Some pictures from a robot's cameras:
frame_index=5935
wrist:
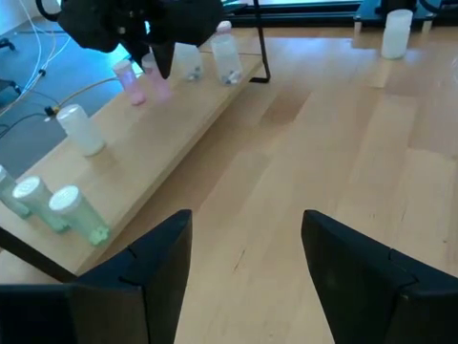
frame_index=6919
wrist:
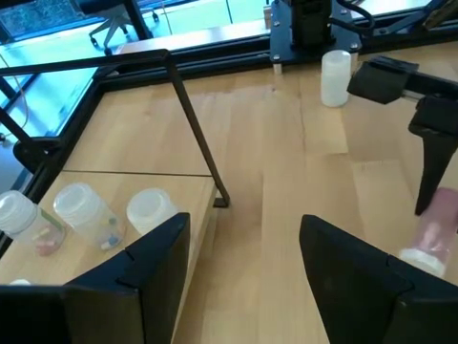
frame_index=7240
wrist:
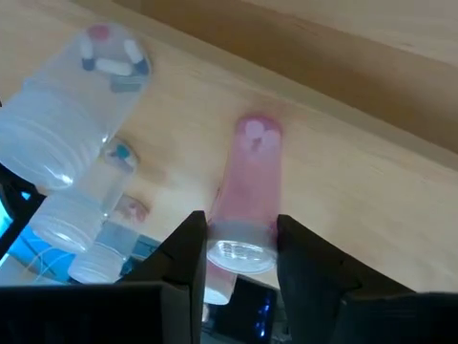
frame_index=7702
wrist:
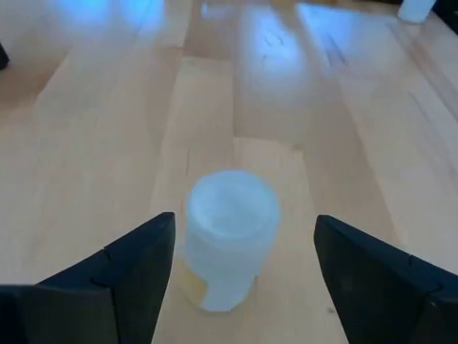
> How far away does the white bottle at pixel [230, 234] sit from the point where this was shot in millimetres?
96 mm.
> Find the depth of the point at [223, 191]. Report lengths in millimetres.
105 mm.
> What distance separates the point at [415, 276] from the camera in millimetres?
63 mm.
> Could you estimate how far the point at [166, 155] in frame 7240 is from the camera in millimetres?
180 mm.
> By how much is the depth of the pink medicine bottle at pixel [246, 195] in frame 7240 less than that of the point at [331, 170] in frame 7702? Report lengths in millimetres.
100 mm.
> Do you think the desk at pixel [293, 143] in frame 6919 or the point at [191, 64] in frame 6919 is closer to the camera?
The desk at pixel [293, 143] in frame 6919.
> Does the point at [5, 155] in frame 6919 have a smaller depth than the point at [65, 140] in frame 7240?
Nope.
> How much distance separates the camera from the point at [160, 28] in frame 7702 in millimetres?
303 mm.
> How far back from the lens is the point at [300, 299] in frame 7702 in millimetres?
146 mm.
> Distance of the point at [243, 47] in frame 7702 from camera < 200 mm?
Nope.
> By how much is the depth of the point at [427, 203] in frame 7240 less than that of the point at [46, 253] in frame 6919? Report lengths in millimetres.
122 mm.
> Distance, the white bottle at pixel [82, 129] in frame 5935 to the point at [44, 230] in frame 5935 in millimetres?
129 mm.
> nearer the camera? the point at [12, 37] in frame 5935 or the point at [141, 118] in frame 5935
The point at [141, 118] in frame 5935.
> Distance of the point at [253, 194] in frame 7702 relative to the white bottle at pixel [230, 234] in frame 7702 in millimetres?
18 mm.
